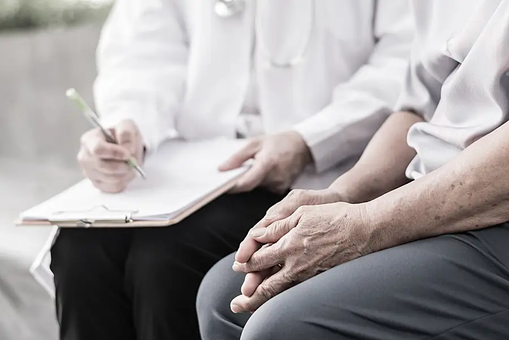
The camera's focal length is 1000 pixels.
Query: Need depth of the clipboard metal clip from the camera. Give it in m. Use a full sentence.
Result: The camera sees the clipboard metal clip at a depth of 1.18 m.
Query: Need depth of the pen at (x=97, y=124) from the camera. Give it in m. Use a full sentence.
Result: The depth at the pen at (x=97, y=124) is 1.28 m.
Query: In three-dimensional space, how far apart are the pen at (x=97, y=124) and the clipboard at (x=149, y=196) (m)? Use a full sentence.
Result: The pen at (x=97, y=124) and the clipboard at (x=149, y=196) are 0.12 m apart.
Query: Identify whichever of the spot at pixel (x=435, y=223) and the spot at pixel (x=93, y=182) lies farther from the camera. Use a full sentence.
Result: Checking the spot at pixel (x=435, y=223) against the spot at pixel (x=93, y=182), the farther from the camera turns out to be the spot at pixel (x=93, y=182).
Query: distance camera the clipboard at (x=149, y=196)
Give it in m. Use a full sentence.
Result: Judging by eye, the clipboard at (x=149, y=196) is 1.24 m from the camera.
